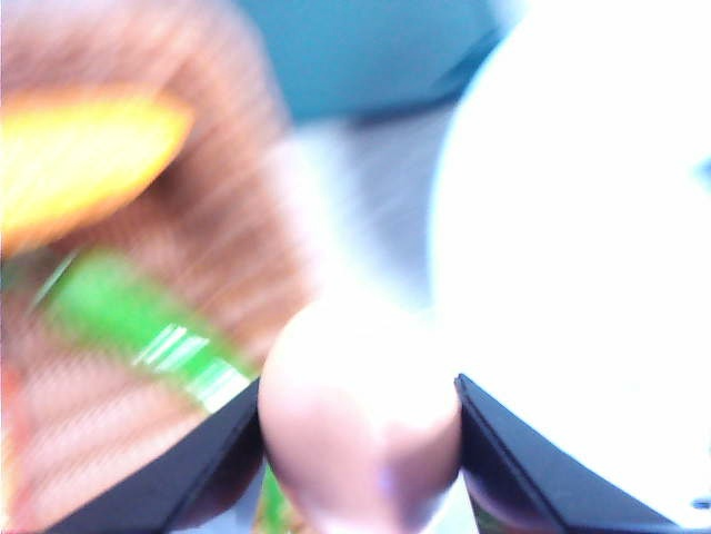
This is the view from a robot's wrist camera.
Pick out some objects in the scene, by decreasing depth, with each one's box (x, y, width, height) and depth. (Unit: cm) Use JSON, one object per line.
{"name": "teal box", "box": [239, 0, 274, 121], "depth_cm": 32.5}
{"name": "brown woven basket", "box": [2, 0, 309, 530], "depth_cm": 24.6}
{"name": "yellow orange object", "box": [1, 87, 191, 168], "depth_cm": 20.8}

